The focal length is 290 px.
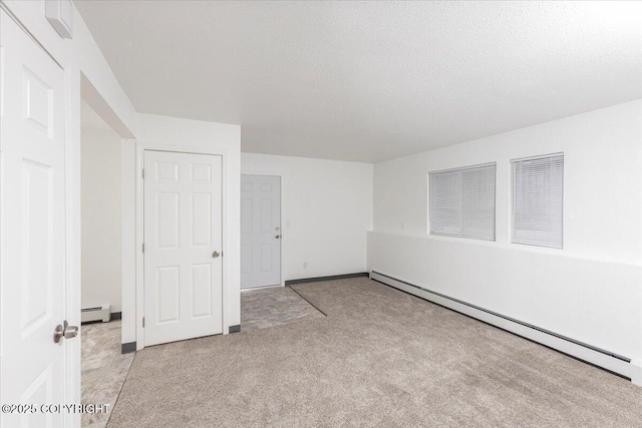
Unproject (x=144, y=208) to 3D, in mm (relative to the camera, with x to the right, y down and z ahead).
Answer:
(-1826, -52, 3039)

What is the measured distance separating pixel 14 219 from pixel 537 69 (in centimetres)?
291

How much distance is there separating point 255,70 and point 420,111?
169 centimetres

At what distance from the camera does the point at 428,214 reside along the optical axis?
16.0ft

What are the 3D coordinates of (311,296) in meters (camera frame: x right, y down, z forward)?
(-0.16, 1.36, 4.84)

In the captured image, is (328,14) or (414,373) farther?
(414,373)

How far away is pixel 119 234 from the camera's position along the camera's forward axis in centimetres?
396

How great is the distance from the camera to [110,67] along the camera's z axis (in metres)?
2.03

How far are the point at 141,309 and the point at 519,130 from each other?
15.3 feet

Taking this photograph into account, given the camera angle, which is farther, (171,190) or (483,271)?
(483,271)

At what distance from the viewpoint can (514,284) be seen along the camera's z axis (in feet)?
11.4

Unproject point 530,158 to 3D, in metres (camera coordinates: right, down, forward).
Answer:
(2.44, -0.64, 3.41)

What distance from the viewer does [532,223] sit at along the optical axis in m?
3.45

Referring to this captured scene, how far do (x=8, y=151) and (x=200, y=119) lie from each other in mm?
2451

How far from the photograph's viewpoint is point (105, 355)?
2926 millimetres

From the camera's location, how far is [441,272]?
4469mm

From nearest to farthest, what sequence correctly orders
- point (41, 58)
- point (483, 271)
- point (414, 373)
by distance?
point (41, 58), point (414, 373), point (483, 271)

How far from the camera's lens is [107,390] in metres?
2.35

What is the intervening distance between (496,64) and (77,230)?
268 centimetres

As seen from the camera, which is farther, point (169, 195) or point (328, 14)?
point (169, 195)

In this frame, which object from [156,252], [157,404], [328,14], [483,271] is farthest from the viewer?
[483,271]

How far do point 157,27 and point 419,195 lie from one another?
4.35 metres

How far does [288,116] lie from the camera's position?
3.13m
